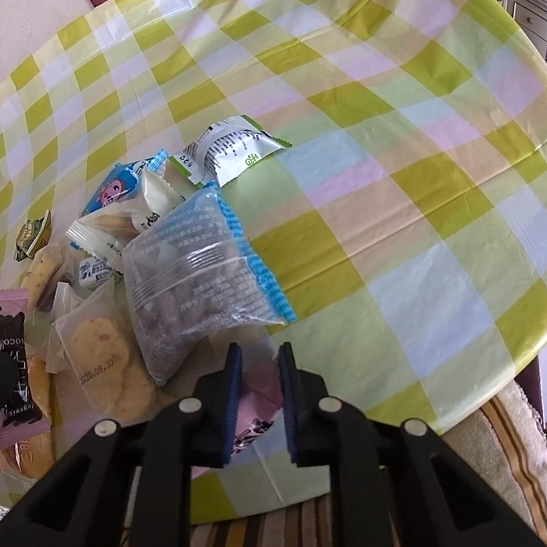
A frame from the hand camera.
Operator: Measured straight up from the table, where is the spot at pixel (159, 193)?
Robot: Roughly 4.9 centimeters
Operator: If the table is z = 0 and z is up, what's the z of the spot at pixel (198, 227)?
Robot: Roughly 4.1 centimeters
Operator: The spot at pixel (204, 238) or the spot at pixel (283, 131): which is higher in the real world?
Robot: The spot at pixel (204, 238)
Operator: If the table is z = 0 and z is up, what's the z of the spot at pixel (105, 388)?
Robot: Roughly 2.6 centimeters
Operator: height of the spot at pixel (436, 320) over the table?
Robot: Roughly 0.0 centimeters
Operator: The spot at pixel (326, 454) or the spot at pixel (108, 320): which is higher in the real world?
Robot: The spot at pixel (326, 454)
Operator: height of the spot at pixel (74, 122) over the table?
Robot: Roughly 1.8 centimeters
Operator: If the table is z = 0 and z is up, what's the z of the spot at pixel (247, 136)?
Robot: Roughly 2.6 centimeters
